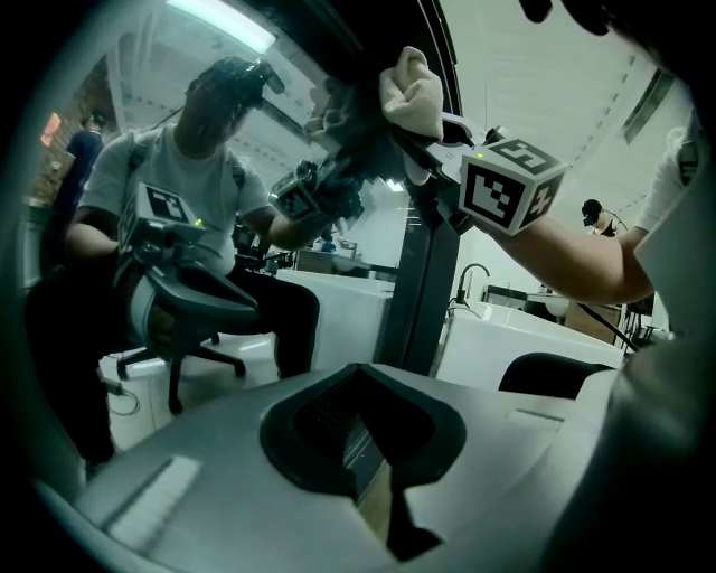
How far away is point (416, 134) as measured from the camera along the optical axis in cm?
14.7

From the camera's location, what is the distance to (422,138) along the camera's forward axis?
147mm

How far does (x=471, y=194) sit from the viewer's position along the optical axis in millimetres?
126

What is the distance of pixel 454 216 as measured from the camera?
0.585 ft

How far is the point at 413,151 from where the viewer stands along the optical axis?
0.530ft

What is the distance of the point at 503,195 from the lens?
100 mm

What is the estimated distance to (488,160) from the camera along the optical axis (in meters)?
0.091

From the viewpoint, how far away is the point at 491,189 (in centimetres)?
10.6

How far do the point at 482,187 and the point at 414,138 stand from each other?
0.330 feet

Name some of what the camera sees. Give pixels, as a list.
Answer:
- black pillar (421, 280)
- cloth (411, 96)

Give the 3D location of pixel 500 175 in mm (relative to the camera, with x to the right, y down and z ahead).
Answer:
(104, -81, 91)

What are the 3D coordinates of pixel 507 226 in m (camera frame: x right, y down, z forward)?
(0.130, -0.052, 0.118)

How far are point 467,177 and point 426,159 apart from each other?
0.061 meters
